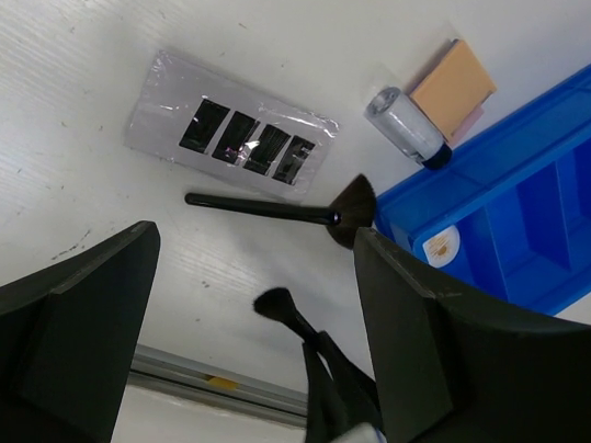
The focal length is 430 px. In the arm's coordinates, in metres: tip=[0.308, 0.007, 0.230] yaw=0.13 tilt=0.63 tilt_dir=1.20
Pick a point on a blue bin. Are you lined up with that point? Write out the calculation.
Blue bin: pixel (530, 191)
Going straight down, the gripper lands at: (175, 118)
Error right in the image ≈ 0.370 m
Error up in the image ≈ -0.097 m
Image right, in the arm's axes = (cos(yaw), sin(yaw)) = (cos(0.13), sin(0.13)) = (0.992, 0.130)
Image up, in the arm's axes = (-sin(yaw), cos(yaw)) = (-0.130, 0.992)
Move = error right × image right + error up × image up = 0.370 × (0.992, 0.130) + (-0.097) × (-0.130, 0.992) = (0.380, -0.048) m
Target = tip + move = (0.308, 0.007) + (0.380, -0.048) = (0.688, -0.041) m
Distance to move = √(0.380² + (-0.048)²) = 0.383 m
Lined up (within 0.02 m)? 0.383 ≥ 0.02, so no
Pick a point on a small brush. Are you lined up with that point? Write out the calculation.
Small brush: pixel (350, 213)
Going straight down, the gripper lands at: (175, 118)
Error right in the image ≈ 0.160 m
Error up in the image ≈ -0.103 m
Image right, in the arm's axes = (cos(yaw), sin(yaw)) = (cos(0.13), sin(0.13)) = (0.992, 0.130)
Image up, in the arm's axes = (-sin(yaw), cos(yaw)) = (-0.130, 0.992)
Move = error right × image right + error up × image up = 0.160 × (0.992, 0.130) + (-0.103) × (-0.130, 0.992) = (0.172, -0.081) m
Target = tip + move = (0.308, 0.007) + (0.172, -0.081) = (0.480, -0.074) m
Distance to move = √(0.172² + (-0.081)²) = 0.190 m
Lined up (within 0.02 m)? 0.190 ≥ 0.02, so no
